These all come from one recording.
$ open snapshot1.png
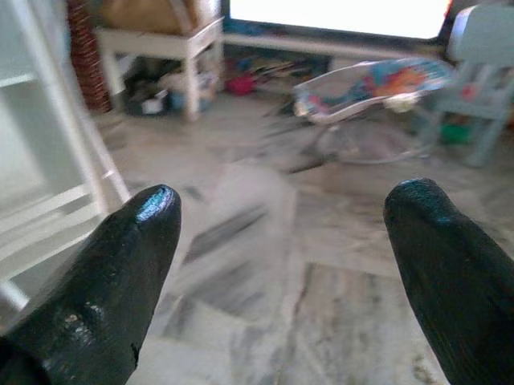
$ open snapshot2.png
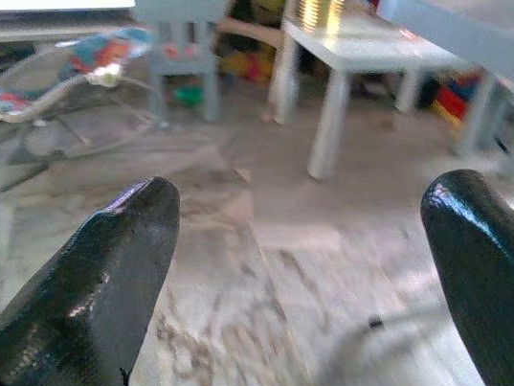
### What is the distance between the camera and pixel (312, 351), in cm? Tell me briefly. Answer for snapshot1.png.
Pixel (312, 351) sits 83 centimeters from the camera.

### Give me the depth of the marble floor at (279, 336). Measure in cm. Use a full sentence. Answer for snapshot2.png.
The marble floor at (279, 336) has a depth from the camera of 94 centimeters.

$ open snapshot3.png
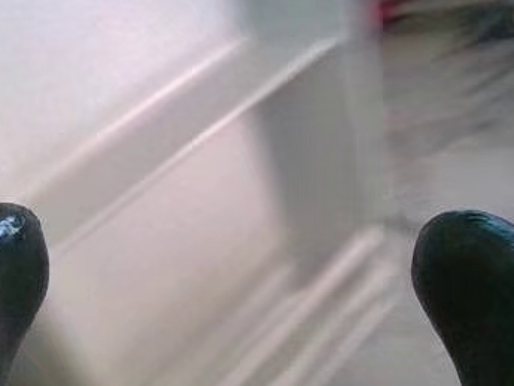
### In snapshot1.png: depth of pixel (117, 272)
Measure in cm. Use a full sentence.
Relative to the camera, pixel (117, 272) sits at a depth of 6 centimeters.

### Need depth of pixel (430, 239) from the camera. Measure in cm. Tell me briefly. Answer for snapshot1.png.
The distance from the camera to pixel (430, 239) is 8 centimeters.

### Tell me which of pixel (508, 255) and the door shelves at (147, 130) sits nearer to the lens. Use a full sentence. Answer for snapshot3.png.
Measured from the camera, the closer of pixel (508, 255) and the door shelves at (147, 130) is pixel (508, 255).

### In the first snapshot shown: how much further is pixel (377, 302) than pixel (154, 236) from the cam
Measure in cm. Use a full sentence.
Measured from the camera, pixel (377, 302) sits behind pixel (154, 236) by 85 centimeters.

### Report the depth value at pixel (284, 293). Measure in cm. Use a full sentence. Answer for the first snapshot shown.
The estimated depth of pixel (284, 293) from the camera is 94 centimeters.

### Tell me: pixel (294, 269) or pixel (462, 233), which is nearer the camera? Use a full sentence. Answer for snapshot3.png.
Between pixel (294, 269) and pixel (462, 233), the one that comes first in depth is pixel (462, 233).

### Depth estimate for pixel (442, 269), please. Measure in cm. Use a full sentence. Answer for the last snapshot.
From where the picture was taken, pixel (442, 269) is about 10 centimeters away.

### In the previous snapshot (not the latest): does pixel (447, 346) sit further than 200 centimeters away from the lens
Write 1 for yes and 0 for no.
0

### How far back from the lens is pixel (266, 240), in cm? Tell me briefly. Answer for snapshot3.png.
Pixel (266, 240) sits 65 centimeters from the camera.

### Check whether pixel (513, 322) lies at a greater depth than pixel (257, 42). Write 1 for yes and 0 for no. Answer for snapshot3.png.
0

